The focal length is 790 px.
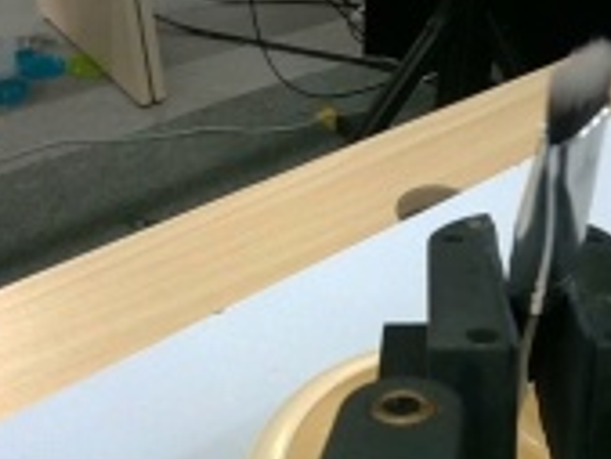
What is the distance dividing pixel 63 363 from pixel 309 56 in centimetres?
158.1

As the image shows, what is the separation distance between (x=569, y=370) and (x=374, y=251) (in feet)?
1.016

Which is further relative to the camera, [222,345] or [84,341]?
[84,341]

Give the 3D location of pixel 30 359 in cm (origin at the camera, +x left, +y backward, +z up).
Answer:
(12.0, -37.9, -5.8)

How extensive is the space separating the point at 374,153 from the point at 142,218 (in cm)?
103.0

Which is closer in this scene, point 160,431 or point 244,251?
point 160,431

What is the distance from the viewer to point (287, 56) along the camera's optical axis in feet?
6.236

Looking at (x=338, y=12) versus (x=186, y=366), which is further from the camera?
(x=338, y=12)

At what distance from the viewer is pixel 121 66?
1.731 meters

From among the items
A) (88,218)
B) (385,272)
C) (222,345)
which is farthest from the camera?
(88,218)

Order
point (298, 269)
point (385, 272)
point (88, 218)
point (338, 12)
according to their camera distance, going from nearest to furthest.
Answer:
point (385, 272)
point (298, 269)
point (88, 218)
point (338, 12)

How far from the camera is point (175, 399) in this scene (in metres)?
0.329

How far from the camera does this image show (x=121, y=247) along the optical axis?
43.6 cm

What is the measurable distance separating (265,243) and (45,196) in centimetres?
118.8

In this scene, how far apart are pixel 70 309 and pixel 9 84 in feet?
4.909

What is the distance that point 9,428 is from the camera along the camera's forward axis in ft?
1.069

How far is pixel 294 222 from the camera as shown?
44.7 centimetres

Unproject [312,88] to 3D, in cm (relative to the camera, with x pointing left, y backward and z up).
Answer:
(-2.3, -180.6, 31.9)

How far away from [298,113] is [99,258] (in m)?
1.329

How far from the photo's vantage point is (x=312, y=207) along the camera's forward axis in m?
0.456

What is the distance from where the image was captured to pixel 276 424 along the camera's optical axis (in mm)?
201

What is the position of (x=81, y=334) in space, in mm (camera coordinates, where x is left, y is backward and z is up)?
(101, -388, -49)

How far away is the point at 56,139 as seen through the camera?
1.675 meters
